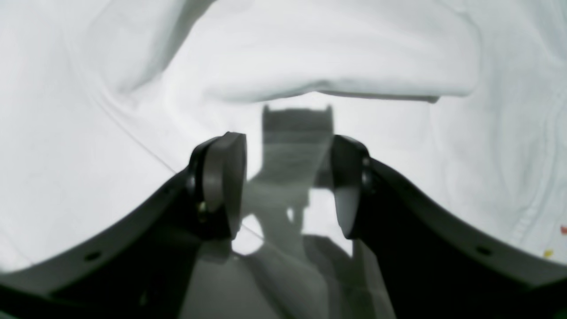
Say which is more distant from the camera: the spot at pixel (515, 273) or the spot at pixel (153, 218). Answer: The spot at pixel (153, 218)
distance camera the spot at pixel (157, 230)
(in centimetres) Answer: 6.5 centimeters
How much distance separates the camera from the spot at pixel (118, 247)? (in centimetres) Answer: 5.5 centimeters
